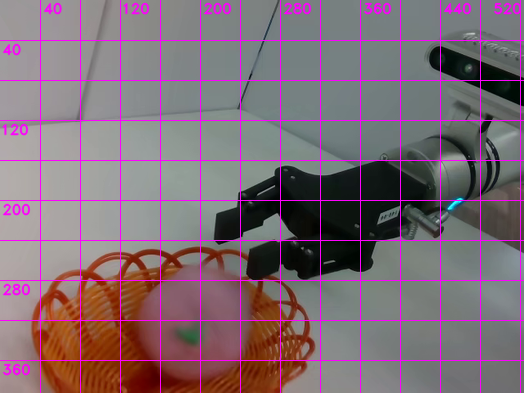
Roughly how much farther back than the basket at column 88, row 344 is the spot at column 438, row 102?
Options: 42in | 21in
21in
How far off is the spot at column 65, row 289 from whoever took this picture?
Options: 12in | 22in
12in
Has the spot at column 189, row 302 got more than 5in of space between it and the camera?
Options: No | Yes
Yes
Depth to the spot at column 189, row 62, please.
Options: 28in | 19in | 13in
28in
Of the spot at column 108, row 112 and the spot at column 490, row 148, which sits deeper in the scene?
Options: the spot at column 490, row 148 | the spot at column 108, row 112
the spot at column 108, row 112
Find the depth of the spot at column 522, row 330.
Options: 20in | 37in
20in
